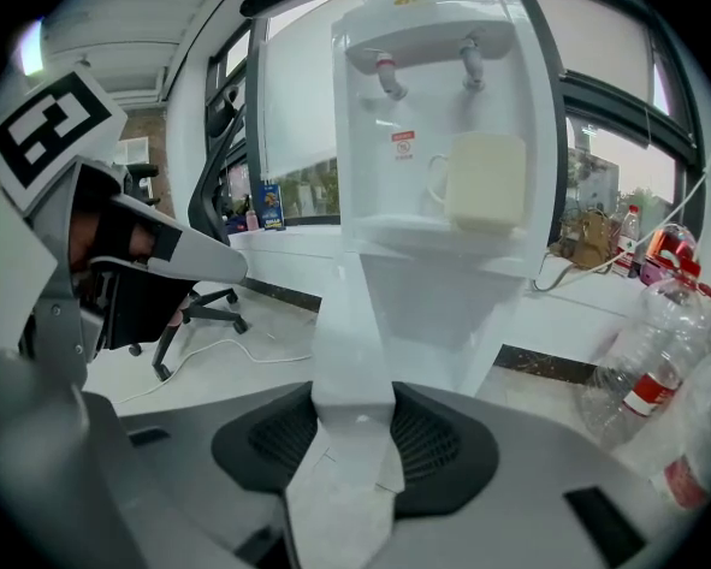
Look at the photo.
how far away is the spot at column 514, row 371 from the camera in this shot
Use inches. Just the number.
18.4

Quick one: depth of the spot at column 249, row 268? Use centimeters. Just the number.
109.5

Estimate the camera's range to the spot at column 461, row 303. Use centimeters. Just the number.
28.8

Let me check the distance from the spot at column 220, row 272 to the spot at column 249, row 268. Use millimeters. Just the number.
1162

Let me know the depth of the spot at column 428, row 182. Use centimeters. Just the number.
23.0

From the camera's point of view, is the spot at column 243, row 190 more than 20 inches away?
Yes

